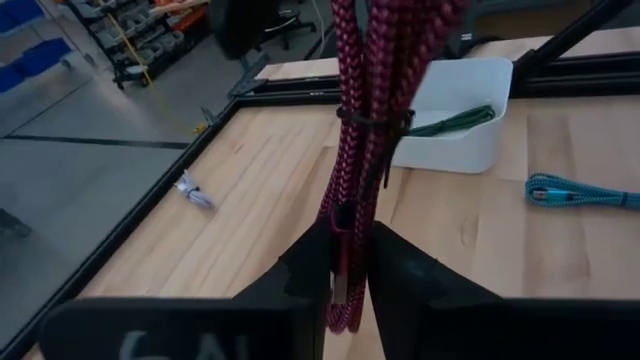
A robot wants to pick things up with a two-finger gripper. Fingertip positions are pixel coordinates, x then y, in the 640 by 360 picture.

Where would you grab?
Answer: [[185, 204], [207, 187]]

